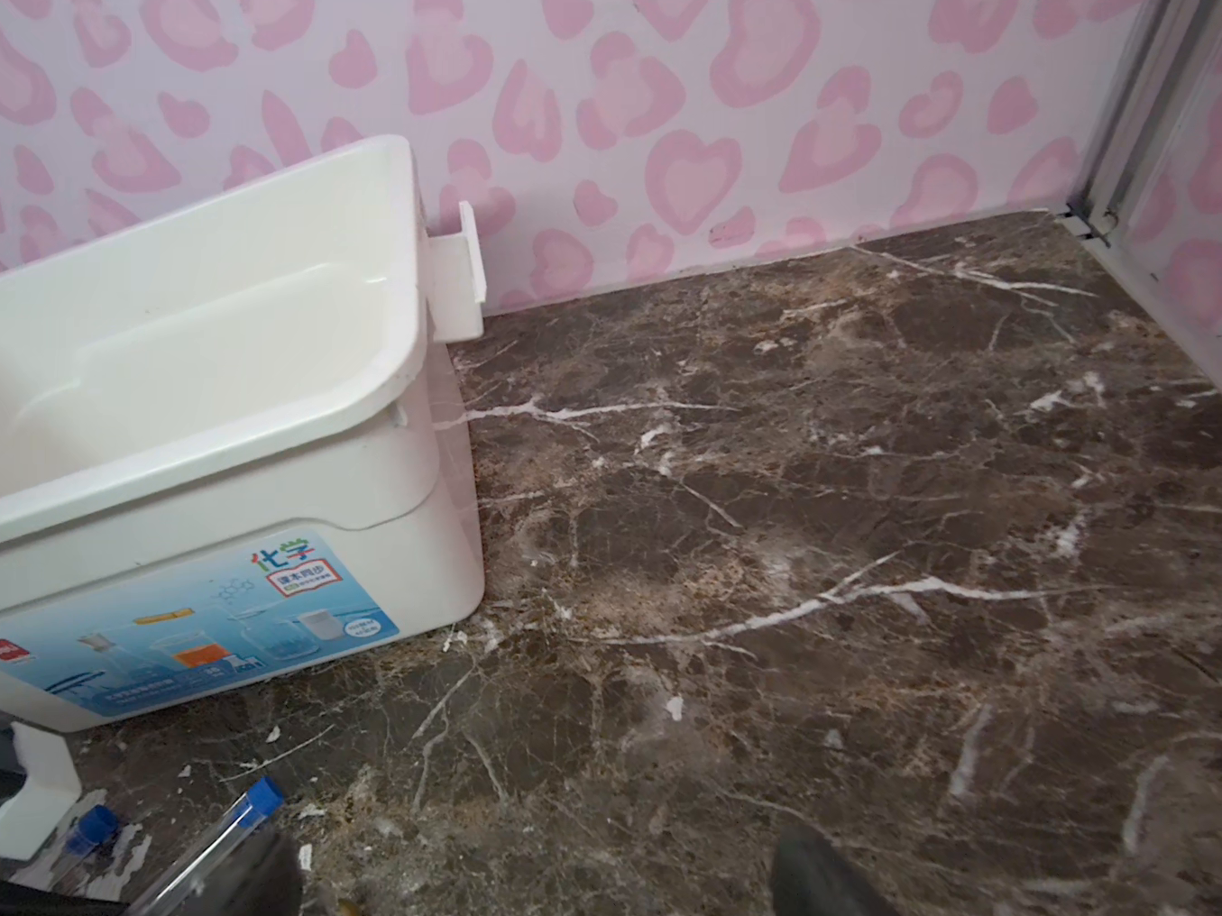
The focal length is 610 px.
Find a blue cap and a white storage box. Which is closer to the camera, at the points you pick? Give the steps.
Blue cap: at (267, 798), depth ~ 30.3 cm
White storage box: at (129, 494), depth ~ 20.7 cm
Comparison: 20.7 < 30.3
Answer: white storage box
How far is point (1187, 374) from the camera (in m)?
0.327
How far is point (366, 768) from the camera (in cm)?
30.9
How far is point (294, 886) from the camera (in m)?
0.095
